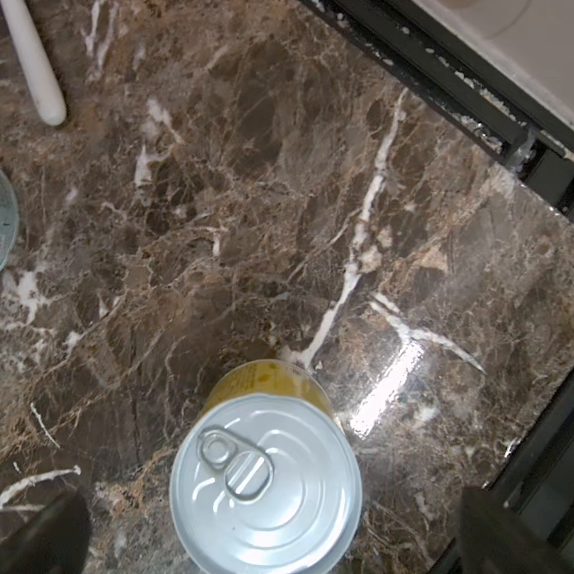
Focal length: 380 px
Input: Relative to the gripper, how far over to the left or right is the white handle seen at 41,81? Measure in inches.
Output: Best guess: 5 in to the left.
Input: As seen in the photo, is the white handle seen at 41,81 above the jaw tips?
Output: Yes.
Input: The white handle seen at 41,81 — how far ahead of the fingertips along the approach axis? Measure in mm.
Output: 159 mm forward.
